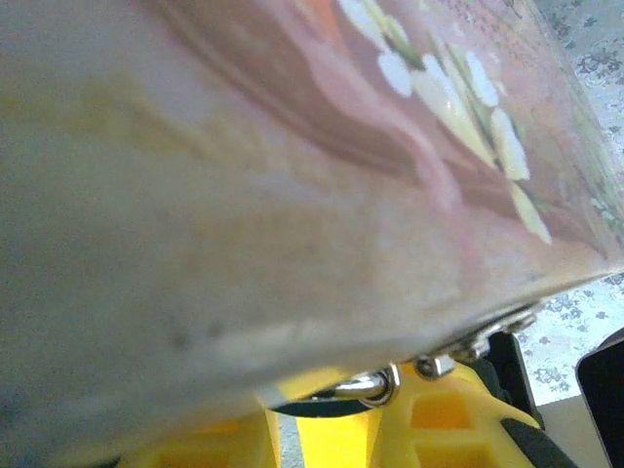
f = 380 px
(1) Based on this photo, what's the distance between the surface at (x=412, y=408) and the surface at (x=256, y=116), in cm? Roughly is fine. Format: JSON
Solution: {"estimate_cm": 6}
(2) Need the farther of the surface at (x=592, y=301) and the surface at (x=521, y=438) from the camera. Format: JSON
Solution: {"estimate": "surface at (x=592, y=301)"}
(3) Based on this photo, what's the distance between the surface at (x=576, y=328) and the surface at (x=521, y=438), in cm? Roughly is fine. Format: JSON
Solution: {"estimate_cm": 58}
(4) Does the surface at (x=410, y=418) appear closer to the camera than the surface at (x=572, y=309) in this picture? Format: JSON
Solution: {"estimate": true}
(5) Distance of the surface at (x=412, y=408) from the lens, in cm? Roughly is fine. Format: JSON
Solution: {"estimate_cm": 7}
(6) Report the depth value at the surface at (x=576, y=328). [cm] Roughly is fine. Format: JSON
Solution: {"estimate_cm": 52}
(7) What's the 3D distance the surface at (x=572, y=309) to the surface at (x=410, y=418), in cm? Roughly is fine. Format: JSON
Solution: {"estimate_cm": 57}
